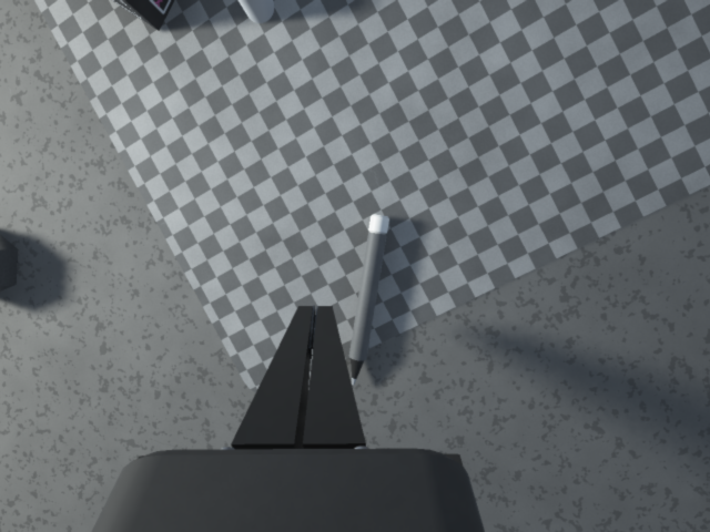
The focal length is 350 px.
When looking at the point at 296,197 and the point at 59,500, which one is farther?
the point at 59,500

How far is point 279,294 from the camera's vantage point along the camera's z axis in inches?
7.75

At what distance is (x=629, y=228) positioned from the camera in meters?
0.181

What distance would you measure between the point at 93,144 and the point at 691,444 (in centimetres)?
36.5

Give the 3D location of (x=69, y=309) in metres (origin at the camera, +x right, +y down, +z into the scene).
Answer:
(-0.176, 0.027, 0.208)

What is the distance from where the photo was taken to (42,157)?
0.200 m

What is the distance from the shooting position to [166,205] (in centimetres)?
19.7

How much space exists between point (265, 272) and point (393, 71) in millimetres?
126

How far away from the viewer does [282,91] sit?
0.186 metres

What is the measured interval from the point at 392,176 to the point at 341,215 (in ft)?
0.111

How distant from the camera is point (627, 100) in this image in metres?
0.175

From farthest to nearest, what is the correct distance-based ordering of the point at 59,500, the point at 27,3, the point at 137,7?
the point at 59,500
the point at 27,3
the point at 137,7

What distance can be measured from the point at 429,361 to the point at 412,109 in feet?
0.444

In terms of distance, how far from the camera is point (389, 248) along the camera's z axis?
0.190m

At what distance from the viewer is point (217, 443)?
20.9cm

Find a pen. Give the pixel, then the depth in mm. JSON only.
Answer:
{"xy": [367, 293], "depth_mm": 183}

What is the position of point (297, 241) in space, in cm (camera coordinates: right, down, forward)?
(-3.2, -1.4, 19.3)
